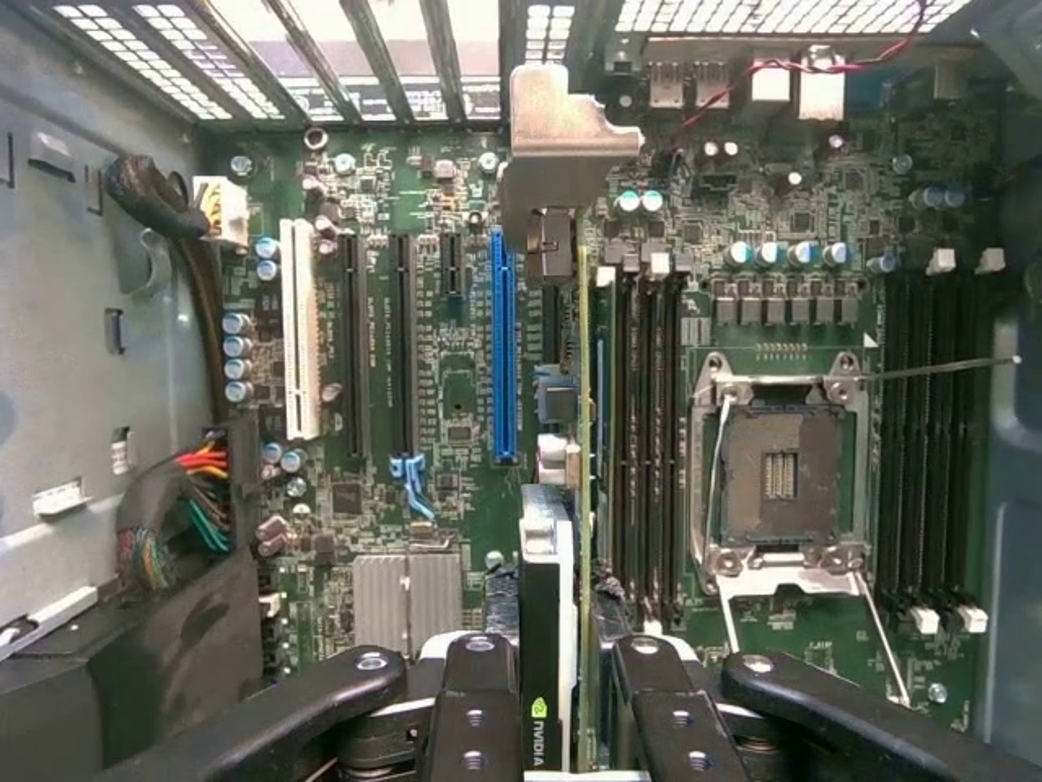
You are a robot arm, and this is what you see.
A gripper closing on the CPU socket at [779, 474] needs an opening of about 79mm.
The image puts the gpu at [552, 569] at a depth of 126mm.
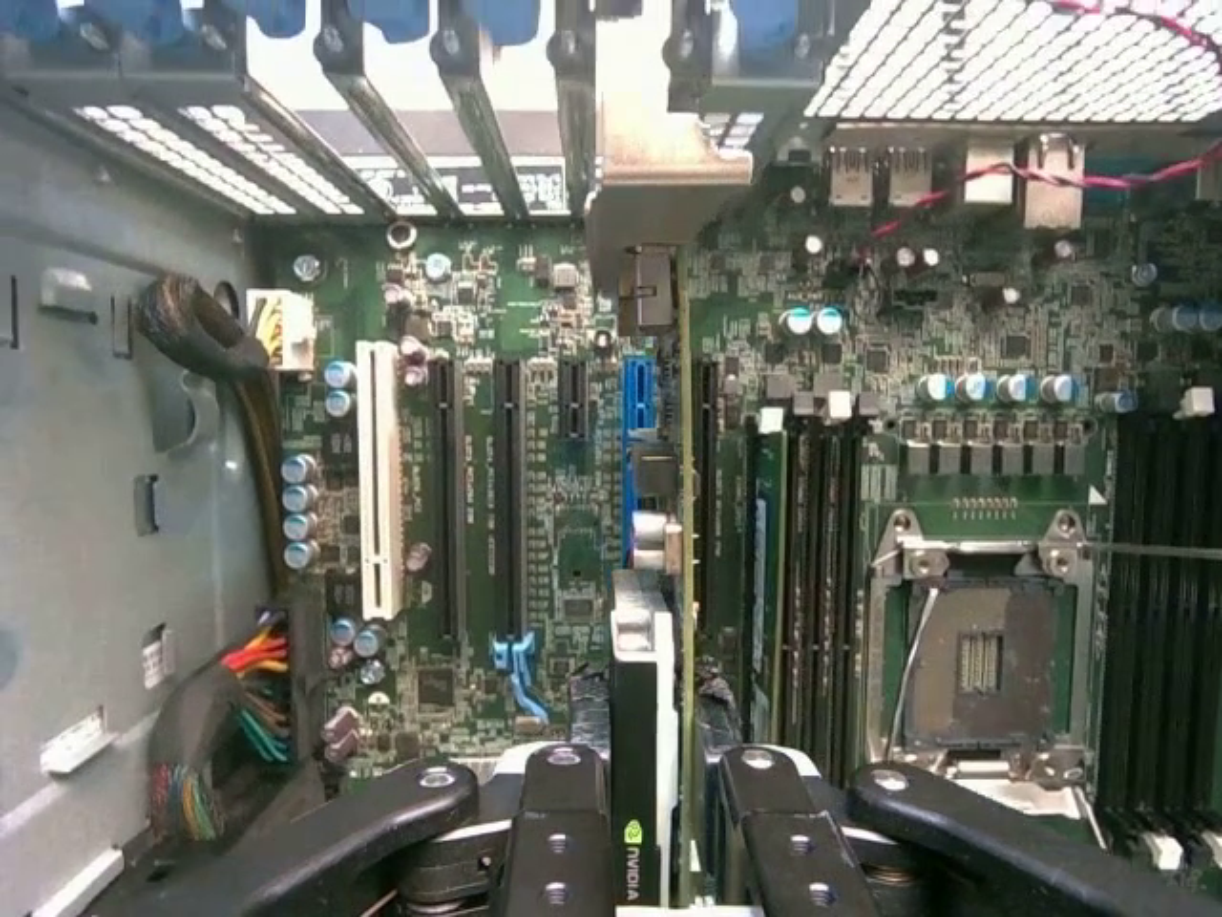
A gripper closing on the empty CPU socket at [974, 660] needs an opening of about 49mm.
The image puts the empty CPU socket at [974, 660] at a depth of 252mm.
